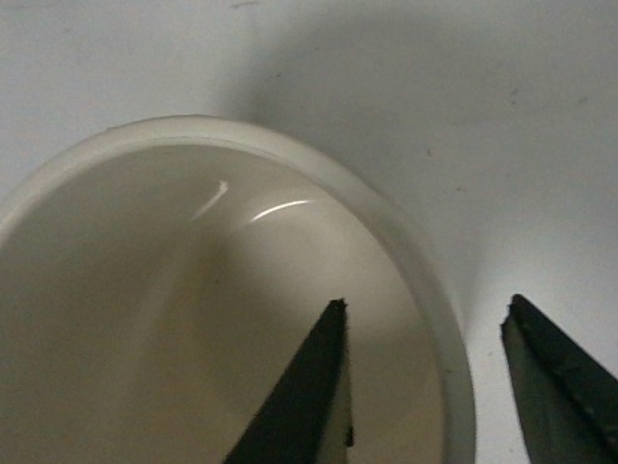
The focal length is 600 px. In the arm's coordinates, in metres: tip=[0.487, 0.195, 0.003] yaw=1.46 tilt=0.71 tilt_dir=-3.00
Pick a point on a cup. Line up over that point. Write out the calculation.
Cup: pixel (142, 320)
Spot straight below the gripper: (398, 309)
Offset right in the picture ≈ -0.073 m
Offset up in the picture ≈ -0.007 m
Picture right, in the arm's axes = (cos(yaw), sin(yaw)) = (cos(1.46), sin(1.46)) = (0.111, 0.994)
Picture up, in the arm's axes = (-sin(yaw), cos(yaw)) = (-0.994, 0.111)
Move = offset right × picture right + offset up × picture up = -0.073 × (0.111, 0.994) + (-0.007) × (-0.994, 0.111) = (-0.001, -0.073) m
Goal = tip + move = (0.487, 0.195) + (-0.001, -0.073) = (0.486, 0.122) m
Distance to move = √((-0.001)² + (-0.073)²) = 0.073 m
Lined up before the move (within 0.02 m)? 0.073 ≥ 0.02, so no
